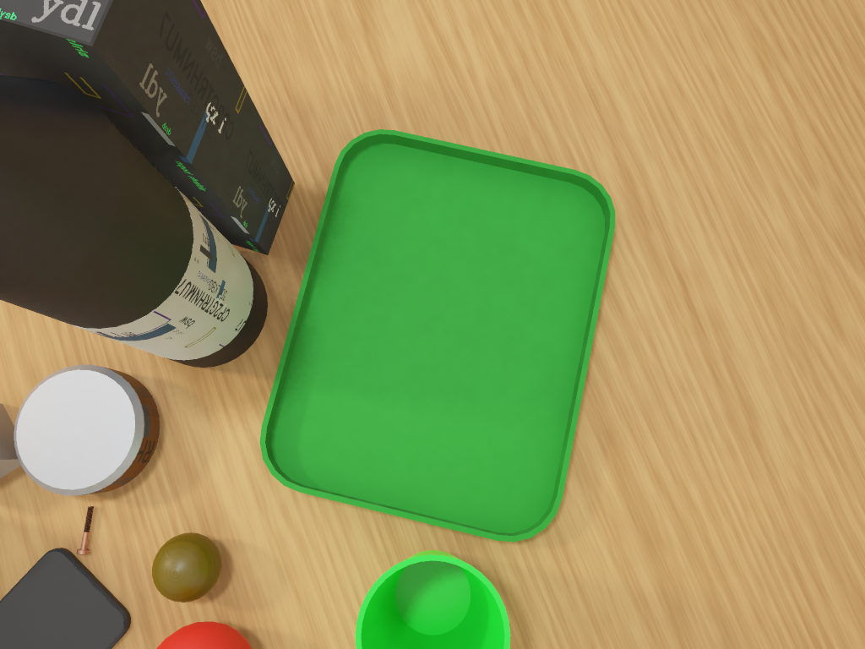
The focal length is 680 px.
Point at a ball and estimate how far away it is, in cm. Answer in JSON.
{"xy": [187, 567], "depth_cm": 42.0}
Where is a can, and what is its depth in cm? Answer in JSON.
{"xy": [86, 430], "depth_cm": 44.2}
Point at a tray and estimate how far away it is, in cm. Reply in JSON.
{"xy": [442, 335], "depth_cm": 48.5}
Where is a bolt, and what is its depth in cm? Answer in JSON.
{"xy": [86, 532], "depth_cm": 45.8}
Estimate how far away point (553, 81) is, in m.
0.525
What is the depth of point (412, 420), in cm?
47.4
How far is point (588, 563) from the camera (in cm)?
45.9
